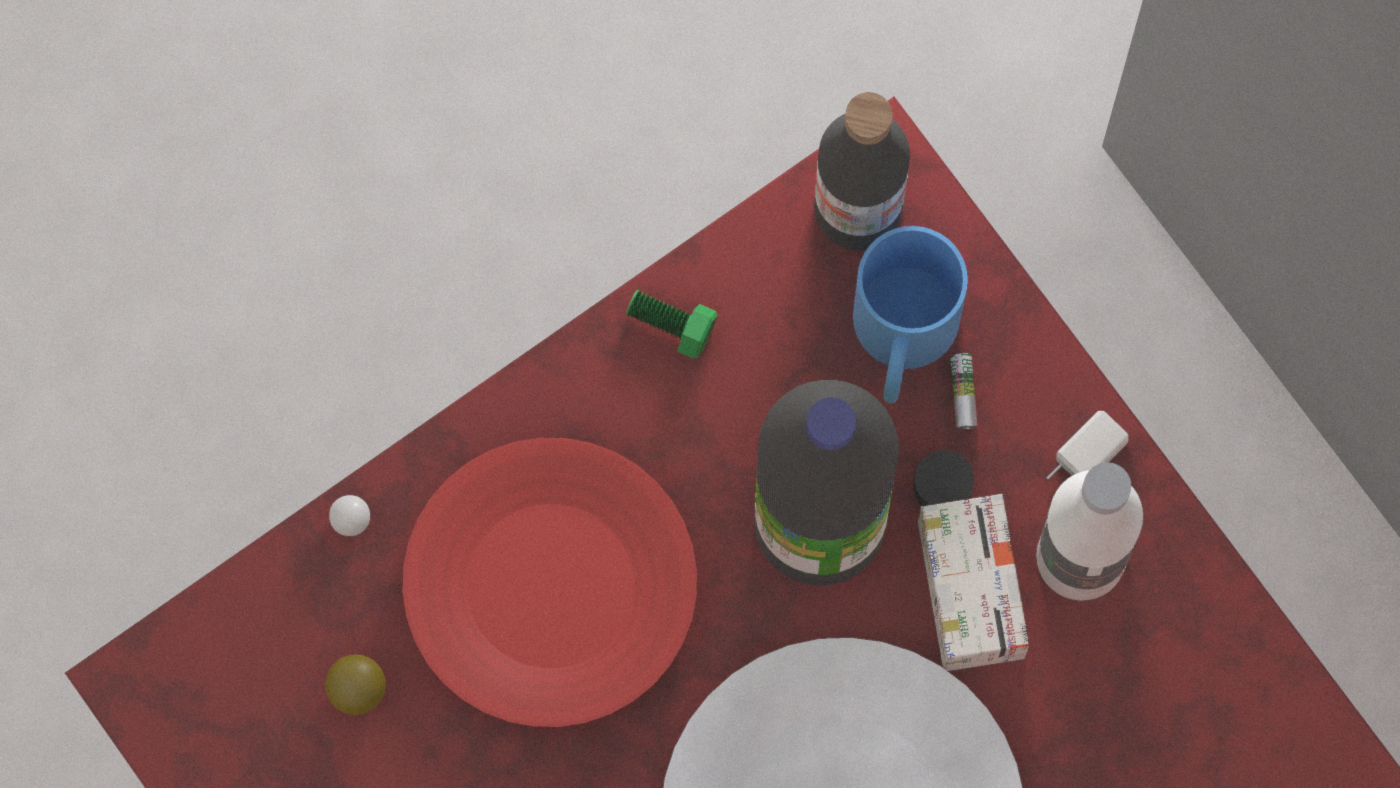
Input: Calculate the distance from the battery at [963, 391] to the plate at [549, 582].
a) 0.3 meters
b) 0.2 meters
c) 0.4 meters
Output: a)
Input: Calculate the distance from pixel [582, 582] to pixel [51, 464].
a) 0.8 meters
b) 0.3 meters
c) 1.5 meters
d) 0.5 meters
Output: a)
Input: Calculate the distance from the ball at [349, 515] to pixel [1070, 310].
a) 1.9 meters
b) 0.5 meters
c) 0.9 meters
Output: c)
